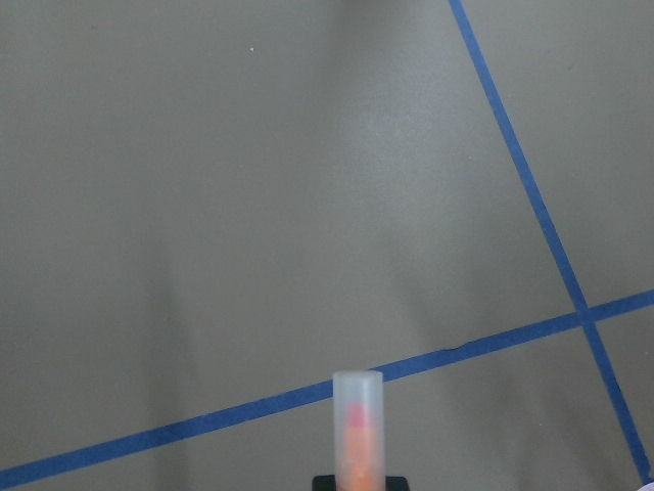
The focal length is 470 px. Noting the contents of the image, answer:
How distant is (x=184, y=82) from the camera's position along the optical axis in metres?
0.34

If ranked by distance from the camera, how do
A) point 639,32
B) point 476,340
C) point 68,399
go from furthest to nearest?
point 639,32, point 476,340, point 68,399

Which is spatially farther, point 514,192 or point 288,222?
point 514,192

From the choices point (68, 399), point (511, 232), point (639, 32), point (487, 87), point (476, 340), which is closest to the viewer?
point (68, 399)

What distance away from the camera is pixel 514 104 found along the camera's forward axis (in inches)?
14.34

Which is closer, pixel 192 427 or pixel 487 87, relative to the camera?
pixel 192 427

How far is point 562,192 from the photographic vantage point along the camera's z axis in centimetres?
34.8

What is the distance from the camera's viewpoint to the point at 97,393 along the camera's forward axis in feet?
0.91

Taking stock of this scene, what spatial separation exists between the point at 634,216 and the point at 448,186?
0.14m

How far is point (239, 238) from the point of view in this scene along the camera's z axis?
0.31 m

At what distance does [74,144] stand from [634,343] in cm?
40.3

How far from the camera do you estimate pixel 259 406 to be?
28.5 cm

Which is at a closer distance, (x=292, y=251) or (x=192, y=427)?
(x=192, y=427)

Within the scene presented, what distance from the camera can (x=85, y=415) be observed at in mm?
274

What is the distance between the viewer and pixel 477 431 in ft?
0.97

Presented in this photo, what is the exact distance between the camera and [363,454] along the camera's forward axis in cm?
14.2

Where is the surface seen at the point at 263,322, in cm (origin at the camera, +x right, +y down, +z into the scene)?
(-4.0, 4.7, 30.0)

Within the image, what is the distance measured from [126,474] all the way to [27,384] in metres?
0.08

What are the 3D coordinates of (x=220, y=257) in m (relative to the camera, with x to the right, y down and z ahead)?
(-0.069, 0.006, 0.308)

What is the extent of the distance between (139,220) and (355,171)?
0.488 ft

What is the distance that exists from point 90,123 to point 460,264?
0.27 metres

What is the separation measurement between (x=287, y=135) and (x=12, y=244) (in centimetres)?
19.0

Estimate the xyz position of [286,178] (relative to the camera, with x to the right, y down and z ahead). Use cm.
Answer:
(-2.8, -4.8, 32.8)
